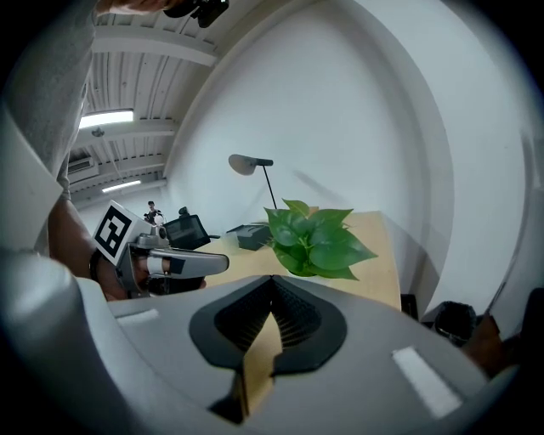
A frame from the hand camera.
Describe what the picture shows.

A fisheye view from a gripper shows a wooden-topped table with a leafy green plant and a lamp against a white wall, while a person at the left holds another gripper-like device.

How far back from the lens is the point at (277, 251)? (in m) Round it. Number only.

0.21

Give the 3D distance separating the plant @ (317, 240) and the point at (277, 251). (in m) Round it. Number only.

0.07

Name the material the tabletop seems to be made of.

light-coloured wood

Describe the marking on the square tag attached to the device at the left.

black and white fiducial-style pattern

